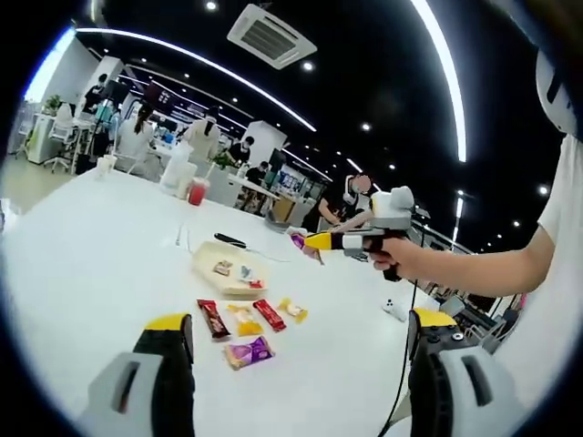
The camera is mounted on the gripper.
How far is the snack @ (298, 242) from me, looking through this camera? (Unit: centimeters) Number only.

34

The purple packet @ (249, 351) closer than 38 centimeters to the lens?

yep

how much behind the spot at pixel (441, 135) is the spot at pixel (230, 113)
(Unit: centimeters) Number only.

298

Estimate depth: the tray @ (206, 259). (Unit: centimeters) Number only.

46

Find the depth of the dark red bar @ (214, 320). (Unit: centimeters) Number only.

28

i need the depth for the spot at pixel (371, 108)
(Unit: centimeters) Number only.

288

